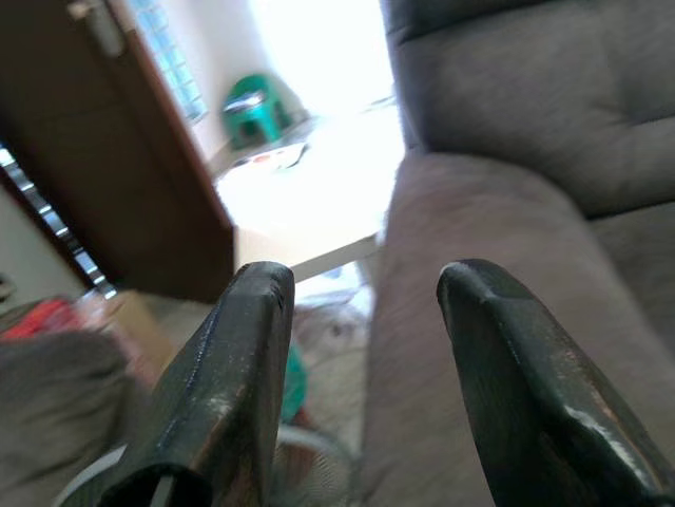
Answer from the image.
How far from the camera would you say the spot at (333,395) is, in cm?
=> 101.1 centimetres
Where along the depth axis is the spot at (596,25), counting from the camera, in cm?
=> 58.3 centimetres
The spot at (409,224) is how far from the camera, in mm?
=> 546 millimetres
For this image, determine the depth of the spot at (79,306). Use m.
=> 0.870 metres
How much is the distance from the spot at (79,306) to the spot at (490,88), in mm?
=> 870 millimetres
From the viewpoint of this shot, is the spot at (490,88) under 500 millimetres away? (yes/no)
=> no
